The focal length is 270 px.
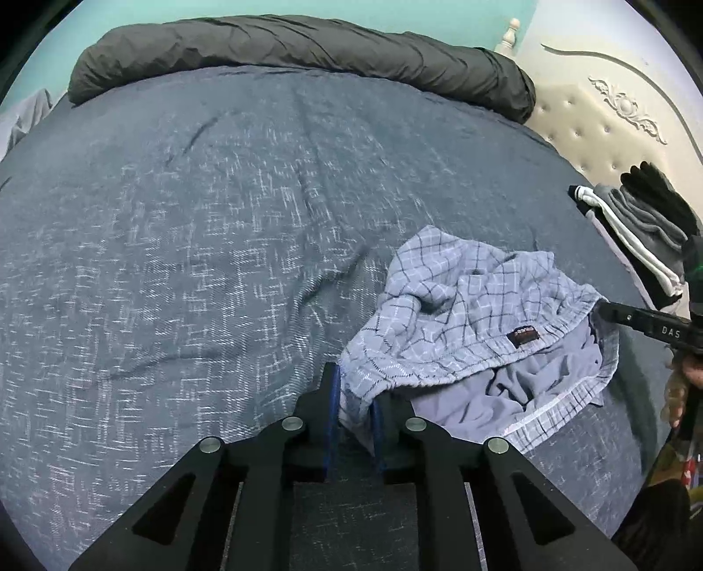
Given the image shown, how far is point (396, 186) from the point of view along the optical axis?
0.270 metres

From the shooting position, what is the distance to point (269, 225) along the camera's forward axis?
19.5 cm

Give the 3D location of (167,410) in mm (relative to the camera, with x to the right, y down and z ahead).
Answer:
(-99, 60, 109)

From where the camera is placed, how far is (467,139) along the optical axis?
0.479 m

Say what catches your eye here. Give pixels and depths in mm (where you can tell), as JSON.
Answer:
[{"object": "dark rolled quilt", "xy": [308, 48]}, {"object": "blue bedspread", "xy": [197, 263], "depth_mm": 163}]

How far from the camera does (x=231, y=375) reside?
5.21 inches

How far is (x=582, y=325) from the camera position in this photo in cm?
17.9

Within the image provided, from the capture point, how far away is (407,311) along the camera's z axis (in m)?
0.155

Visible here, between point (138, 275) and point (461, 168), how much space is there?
42.7 cm

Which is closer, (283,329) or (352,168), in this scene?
(283,329)

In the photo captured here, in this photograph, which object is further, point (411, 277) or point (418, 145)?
point (418, 145)

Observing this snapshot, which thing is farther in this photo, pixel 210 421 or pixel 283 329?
pixel 283 329

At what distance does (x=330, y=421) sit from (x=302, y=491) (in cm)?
6.3

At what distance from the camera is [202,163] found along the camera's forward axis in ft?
0.716

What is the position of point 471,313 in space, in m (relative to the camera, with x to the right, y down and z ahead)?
(0.076, 0.011, 0.163)

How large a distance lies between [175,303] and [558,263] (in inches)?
16.63

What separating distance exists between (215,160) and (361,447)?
0.925ft

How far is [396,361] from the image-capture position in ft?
0.419
